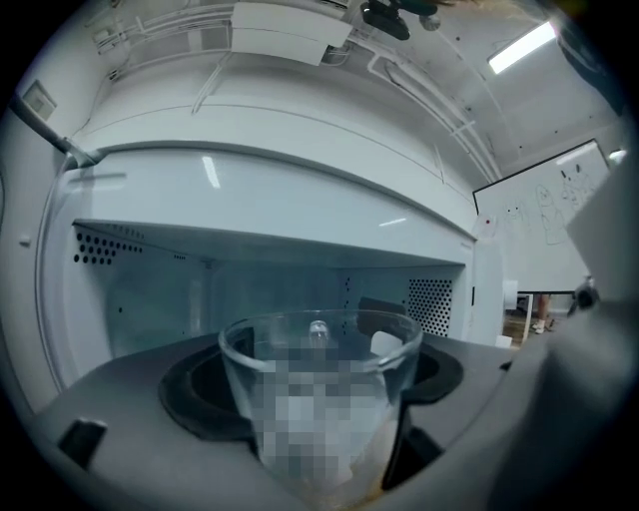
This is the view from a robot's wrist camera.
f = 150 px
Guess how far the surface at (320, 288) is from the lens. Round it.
Looks like 34 centimeters.
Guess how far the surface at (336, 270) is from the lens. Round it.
Looks like 35 centimeters.
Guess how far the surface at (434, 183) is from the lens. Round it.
Looks like 139 centimeters.
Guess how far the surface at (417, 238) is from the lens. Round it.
Looks like 8 centimeters.
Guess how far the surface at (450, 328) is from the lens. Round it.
Looks like 12 centimeters.
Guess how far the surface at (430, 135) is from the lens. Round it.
Looks like 161 centimeters.
